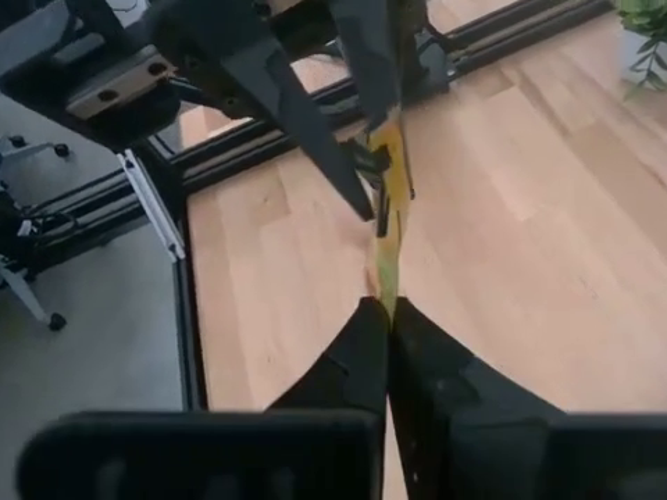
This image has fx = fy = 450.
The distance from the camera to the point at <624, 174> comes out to 0.463 m.
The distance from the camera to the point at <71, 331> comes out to 1.743 m.
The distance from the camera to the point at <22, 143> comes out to 2.508 m.
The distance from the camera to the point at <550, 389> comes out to 0.385 m.
